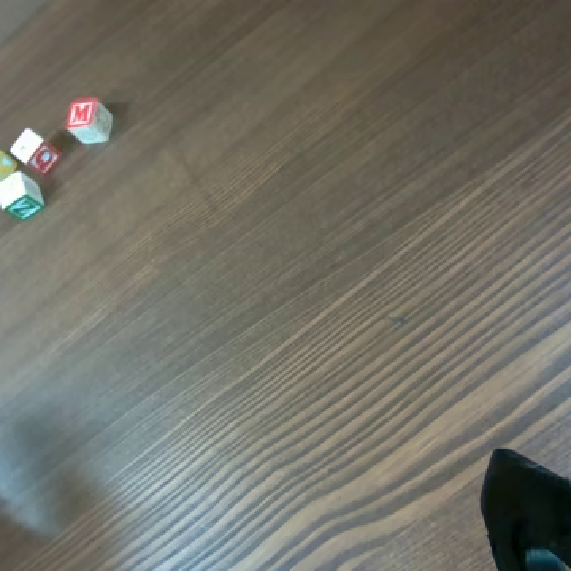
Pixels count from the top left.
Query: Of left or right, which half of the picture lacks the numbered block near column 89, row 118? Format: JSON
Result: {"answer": "right"}
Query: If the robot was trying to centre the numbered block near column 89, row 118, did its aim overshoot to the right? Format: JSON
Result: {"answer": "yes"}
